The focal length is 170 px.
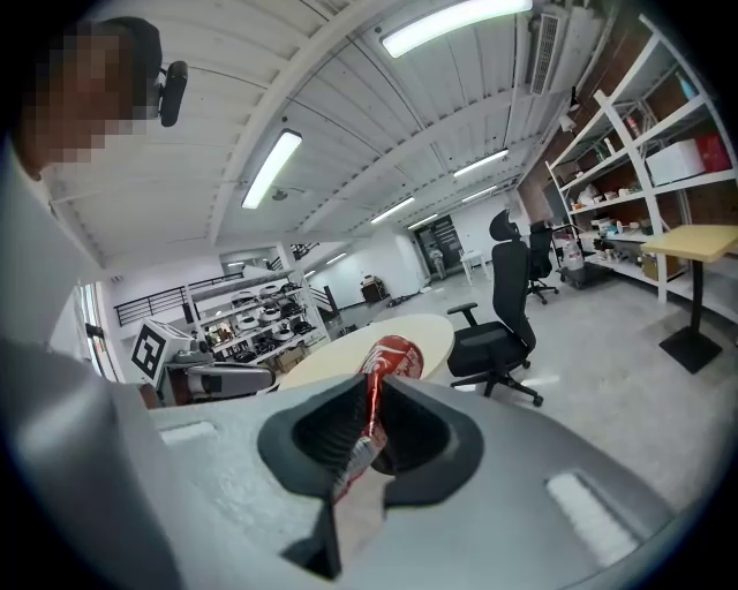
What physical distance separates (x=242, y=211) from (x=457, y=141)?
3.708m

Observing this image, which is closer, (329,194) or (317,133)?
(317,133)

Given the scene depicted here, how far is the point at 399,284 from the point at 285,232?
10.871 ft

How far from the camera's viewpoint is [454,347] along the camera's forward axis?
3.516 ft

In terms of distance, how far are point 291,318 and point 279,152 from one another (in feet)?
7.605

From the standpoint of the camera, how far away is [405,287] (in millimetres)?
5039

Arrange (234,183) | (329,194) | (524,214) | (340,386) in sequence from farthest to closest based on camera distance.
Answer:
(524,214) → (329,194) → (234,183) → (340,386)

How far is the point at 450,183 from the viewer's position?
3835 millimetres

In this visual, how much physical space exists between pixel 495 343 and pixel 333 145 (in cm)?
255.2

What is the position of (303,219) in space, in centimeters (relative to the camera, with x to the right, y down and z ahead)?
(-150.5, -151.5, 336.1)

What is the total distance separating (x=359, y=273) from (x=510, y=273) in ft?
15.366

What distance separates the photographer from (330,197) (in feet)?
9.389

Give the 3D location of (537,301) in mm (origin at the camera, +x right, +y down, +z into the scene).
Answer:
(2217, 137, 1865)

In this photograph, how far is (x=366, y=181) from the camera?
102.57 inches

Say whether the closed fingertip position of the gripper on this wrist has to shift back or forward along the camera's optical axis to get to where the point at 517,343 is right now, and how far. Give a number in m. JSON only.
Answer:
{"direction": "forward", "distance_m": 0.686}

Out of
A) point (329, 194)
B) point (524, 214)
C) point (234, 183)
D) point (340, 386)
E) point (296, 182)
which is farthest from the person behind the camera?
point (524, 214)

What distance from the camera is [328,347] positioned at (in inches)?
47.99

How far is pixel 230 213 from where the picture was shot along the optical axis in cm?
203.7

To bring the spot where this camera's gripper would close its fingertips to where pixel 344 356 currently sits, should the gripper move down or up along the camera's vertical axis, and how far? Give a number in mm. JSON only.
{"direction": "down", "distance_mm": 316}

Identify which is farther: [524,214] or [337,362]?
[524,214]

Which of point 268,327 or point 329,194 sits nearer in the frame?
point 268,327

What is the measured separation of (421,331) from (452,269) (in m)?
4.754

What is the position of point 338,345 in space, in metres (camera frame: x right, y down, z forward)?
(-0.262, 0.383, 1.191)

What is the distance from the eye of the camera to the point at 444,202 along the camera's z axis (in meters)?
4.626

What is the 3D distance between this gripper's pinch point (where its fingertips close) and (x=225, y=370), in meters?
0.178

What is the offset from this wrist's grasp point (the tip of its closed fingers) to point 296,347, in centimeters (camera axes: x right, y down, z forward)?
(-130.5, 88.7, 258.7)

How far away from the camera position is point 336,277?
18.273ft
